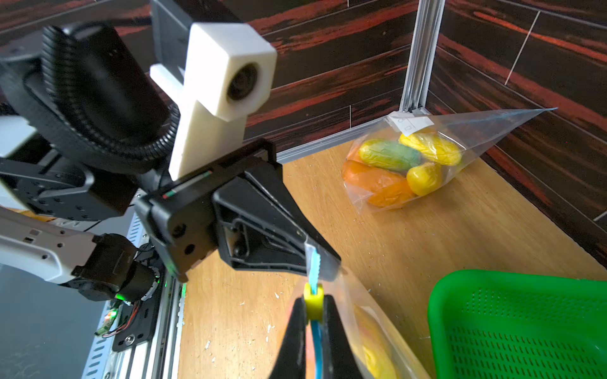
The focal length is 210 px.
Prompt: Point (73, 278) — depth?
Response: I'd say 31 cm.

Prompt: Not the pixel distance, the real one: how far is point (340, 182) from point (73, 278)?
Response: My estimate is 49 cm.

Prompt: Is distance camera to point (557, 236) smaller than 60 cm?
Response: yes

